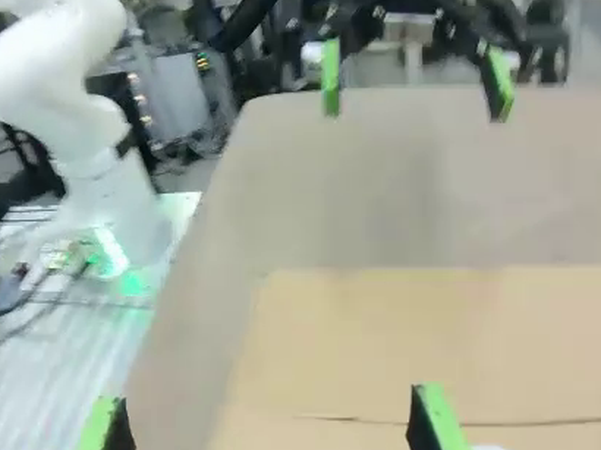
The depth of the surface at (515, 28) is 280 millimeters.
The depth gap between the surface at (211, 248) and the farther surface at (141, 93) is 1587 millimeters.
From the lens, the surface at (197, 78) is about 2163 millimeters away.
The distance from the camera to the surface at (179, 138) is 2291 millimeters.
